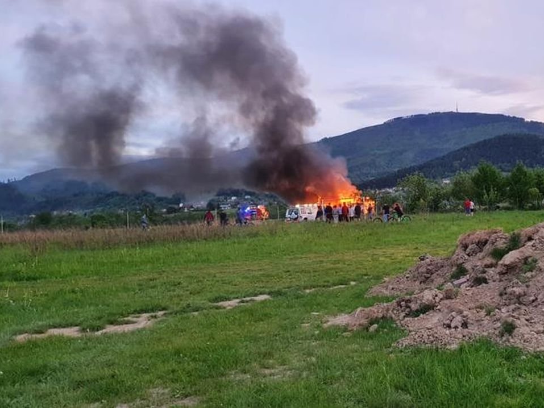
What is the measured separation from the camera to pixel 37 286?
15691mm

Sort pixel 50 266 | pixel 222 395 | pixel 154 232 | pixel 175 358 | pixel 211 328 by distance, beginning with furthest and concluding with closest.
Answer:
1. pixel 154 232
2. pixel 50 266
3. pixel 211 328
4. pixel 175 358
5. pixel 222 395

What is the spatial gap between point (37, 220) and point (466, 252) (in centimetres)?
4619

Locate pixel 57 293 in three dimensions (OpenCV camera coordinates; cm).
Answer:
(-526, 219, 1372)

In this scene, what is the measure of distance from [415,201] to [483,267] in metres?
59.5

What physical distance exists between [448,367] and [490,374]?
41 centimetres

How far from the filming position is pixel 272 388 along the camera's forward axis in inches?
219

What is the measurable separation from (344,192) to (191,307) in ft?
167

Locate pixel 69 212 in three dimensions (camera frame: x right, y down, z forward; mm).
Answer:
(-23628, 1026, 65324)

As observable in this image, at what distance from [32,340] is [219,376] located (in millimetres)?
4019

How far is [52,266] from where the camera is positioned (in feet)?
62.2

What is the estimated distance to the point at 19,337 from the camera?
935 cm

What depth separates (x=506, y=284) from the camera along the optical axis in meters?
7.91

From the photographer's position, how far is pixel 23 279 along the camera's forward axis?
57.3ft

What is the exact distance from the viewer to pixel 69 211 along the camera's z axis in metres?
74.4

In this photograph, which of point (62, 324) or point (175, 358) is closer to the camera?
point (175, 358)

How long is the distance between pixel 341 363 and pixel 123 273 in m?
13.1

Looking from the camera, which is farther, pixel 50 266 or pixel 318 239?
pixel 318 239

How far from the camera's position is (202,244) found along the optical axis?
25845mm

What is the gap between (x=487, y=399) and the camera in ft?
16.0

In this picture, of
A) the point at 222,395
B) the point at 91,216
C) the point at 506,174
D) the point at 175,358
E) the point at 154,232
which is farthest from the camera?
the point at 506,174

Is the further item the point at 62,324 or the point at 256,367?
the point at 62,324

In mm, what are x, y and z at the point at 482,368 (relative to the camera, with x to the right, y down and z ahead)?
(2068, 1614, 5499)
